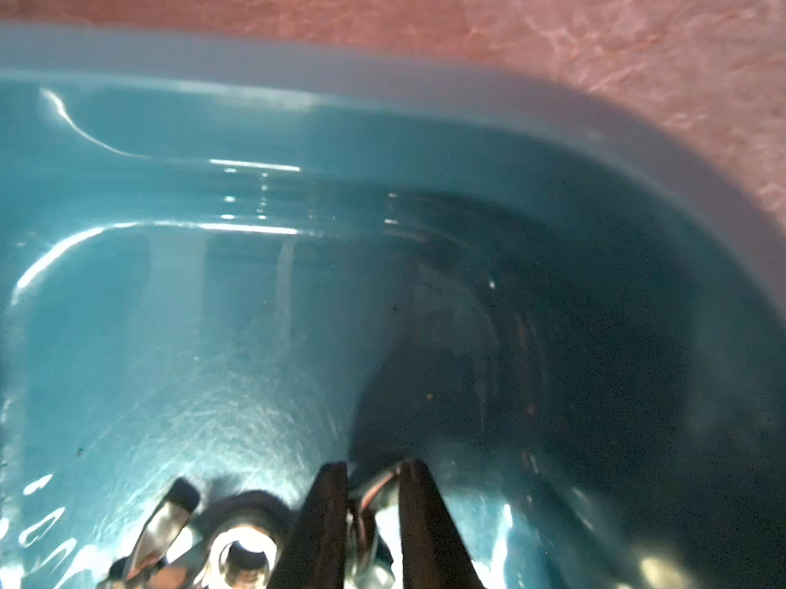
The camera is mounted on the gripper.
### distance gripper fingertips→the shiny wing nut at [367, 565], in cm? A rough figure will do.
2

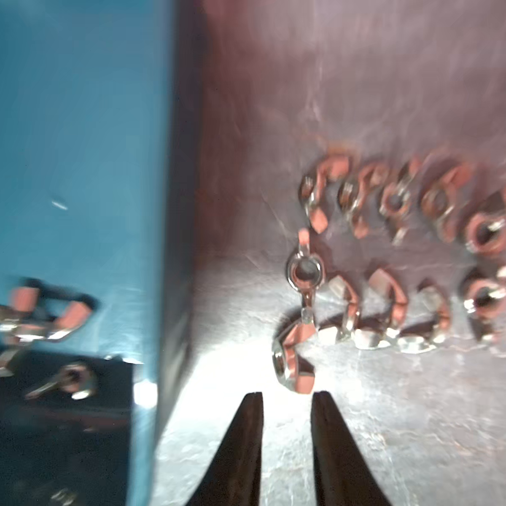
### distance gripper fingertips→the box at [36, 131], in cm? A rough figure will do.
17

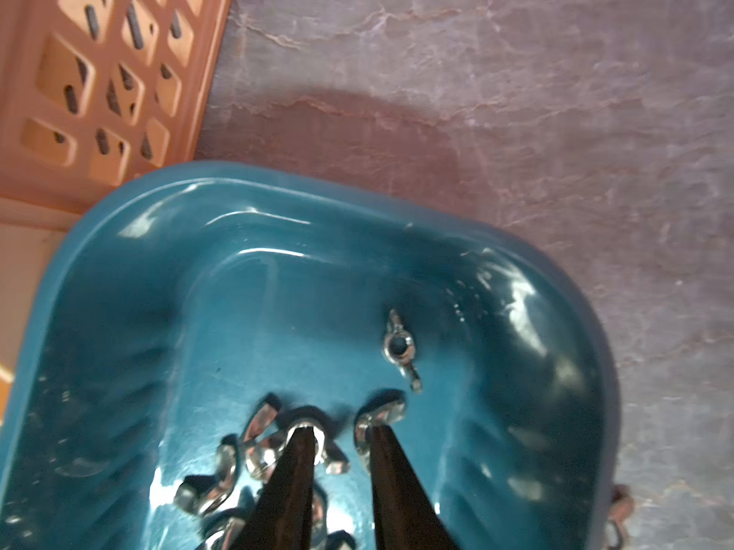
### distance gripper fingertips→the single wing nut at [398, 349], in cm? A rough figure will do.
6

